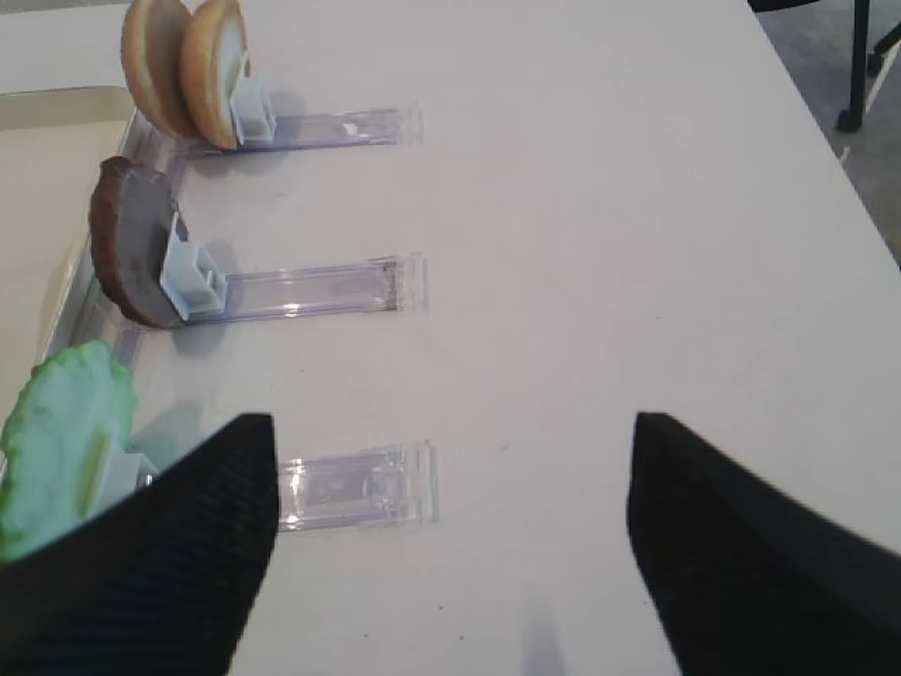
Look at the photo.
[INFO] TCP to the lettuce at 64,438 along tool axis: 13.5 cm
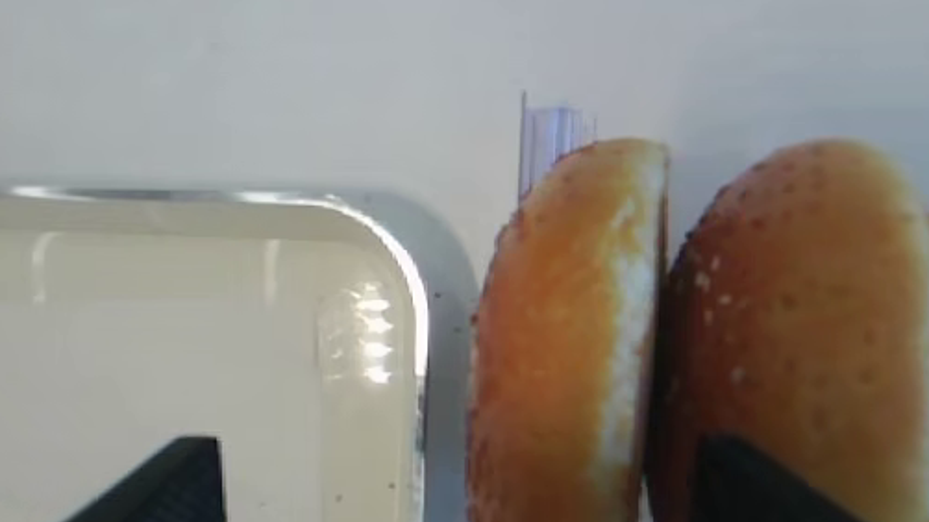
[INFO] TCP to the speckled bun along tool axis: 0.8 cm
